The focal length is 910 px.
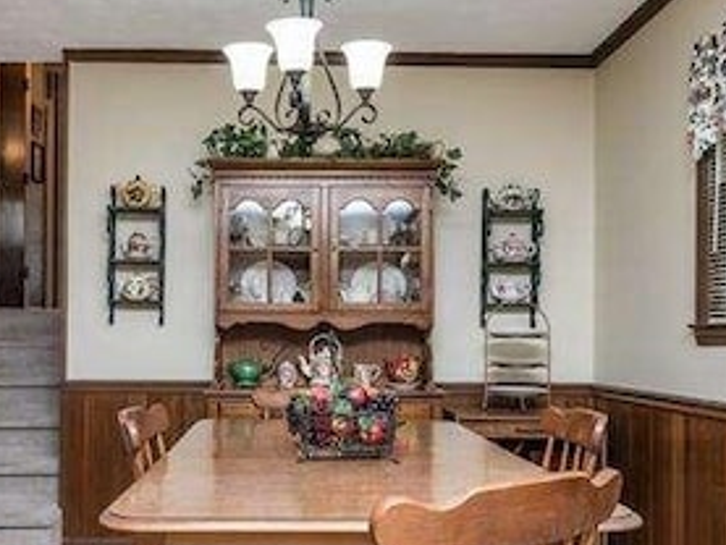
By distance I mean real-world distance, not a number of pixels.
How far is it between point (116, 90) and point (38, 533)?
2.27 meters

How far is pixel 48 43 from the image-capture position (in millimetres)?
4503

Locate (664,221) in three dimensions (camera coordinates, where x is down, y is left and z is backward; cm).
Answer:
(-20, -124, -393)

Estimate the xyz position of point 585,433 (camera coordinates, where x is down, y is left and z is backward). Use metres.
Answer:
(0.45, -0.61, -2.52)

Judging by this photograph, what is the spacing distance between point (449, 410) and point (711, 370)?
132cm

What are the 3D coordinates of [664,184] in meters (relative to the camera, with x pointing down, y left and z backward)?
(-0.35, -1.25, -3.95)

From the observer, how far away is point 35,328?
226 inches

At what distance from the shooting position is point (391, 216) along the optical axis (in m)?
4.48

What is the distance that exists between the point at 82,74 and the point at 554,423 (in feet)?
10.3

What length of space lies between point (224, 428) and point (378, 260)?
1663 millimetres

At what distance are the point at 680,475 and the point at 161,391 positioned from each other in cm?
243

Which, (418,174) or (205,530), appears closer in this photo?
(205,530)

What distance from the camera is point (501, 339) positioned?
4.62m

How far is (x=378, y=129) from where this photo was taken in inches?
188

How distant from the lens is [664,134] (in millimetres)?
3970

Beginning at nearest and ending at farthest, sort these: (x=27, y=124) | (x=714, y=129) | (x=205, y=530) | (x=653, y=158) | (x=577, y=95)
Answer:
(x=205, y=530), (x=714, y=129), (x=653, y=158), (x=577, y=95), (x=27, y=124)

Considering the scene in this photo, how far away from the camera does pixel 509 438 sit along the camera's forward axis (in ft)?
14.1

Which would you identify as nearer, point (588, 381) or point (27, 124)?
point (588, 381)

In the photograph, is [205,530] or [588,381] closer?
[205,530]

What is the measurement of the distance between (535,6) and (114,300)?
94.2 inches

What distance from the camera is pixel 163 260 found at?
14.9 feet

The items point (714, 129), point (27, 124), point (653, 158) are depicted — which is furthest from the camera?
point (27, 124)

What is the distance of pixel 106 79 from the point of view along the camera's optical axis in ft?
15.3
